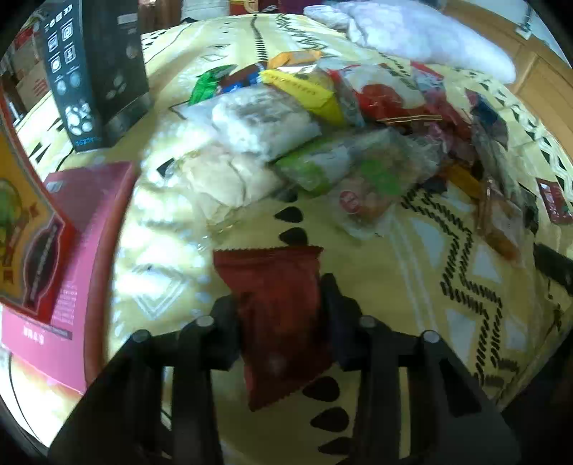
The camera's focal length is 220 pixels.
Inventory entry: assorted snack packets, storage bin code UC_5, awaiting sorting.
Query: Taking 0.2 metres as the threshold, is the yellow patterned blanket at <412, 304> beyond it from the camera? Answer in JSON.
Result: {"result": false}
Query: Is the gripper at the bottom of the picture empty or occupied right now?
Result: Occupied
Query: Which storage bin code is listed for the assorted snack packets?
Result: UC_5
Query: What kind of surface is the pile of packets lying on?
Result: A yellowish cloth with dark patterns
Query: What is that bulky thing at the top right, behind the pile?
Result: It looks like a puffy white plastic bag.
